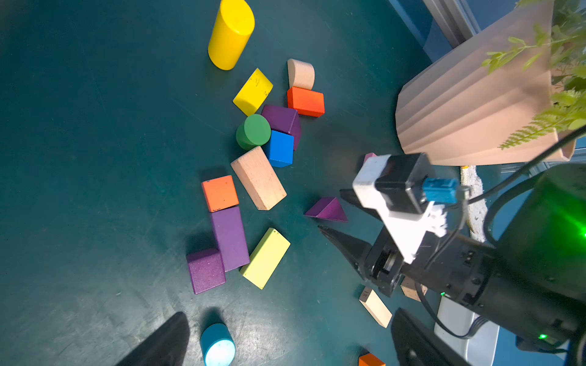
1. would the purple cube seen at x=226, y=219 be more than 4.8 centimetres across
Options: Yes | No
No
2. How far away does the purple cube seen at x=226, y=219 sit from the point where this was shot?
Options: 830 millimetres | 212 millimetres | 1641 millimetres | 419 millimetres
212 millimetres
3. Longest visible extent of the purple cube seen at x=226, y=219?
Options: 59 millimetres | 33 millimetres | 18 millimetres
59 millimetres
